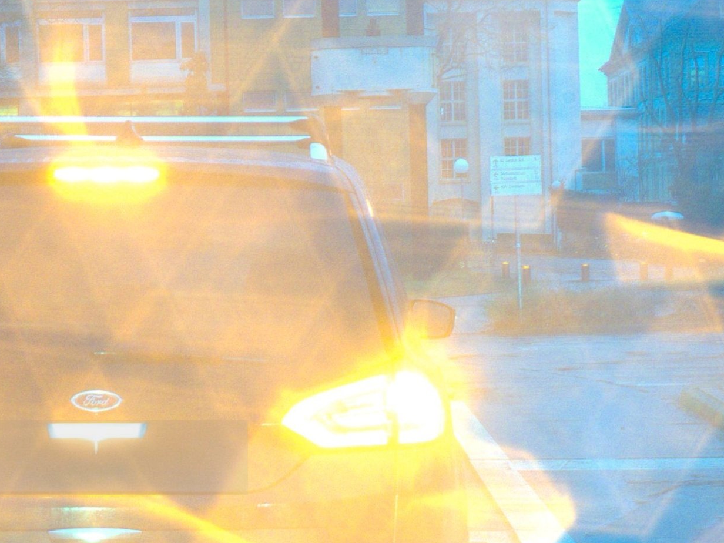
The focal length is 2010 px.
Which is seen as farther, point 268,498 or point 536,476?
point 536,476

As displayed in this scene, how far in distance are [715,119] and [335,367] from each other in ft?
26.9

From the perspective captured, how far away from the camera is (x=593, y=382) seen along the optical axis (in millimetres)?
12663

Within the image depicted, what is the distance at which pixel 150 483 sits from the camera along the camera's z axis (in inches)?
186

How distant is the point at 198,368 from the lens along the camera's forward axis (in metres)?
4.77

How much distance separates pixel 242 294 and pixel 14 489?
27.5 inches

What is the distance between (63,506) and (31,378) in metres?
0.31

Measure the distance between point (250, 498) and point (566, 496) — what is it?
8.08m

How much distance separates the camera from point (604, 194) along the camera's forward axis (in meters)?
12.7

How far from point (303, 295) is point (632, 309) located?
26.8 ft

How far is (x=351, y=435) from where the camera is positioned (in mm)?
4830

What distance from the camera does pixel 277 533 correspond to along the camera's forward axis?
4.73 meters

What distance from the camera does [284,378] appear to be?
469cm

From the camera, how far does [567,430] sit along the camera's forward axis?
41.4 feet

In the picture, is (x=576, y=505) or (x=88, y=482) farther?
(x=576, y=505)

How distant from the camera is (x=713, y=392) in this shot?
12627mm

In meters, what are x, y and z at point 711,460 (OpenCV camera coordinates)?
(2.18, 1.17, 12.58)

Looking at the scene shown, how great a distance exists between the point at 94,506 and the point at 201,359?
0.42 metres

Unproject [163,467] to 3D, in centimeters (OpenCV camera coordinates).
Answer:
(-47, 46, 472)

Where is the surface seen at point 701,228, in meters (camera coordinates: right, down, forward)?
(2.13, -0.27, 12.63)

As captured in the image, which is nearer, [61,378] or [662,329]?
[61,378]
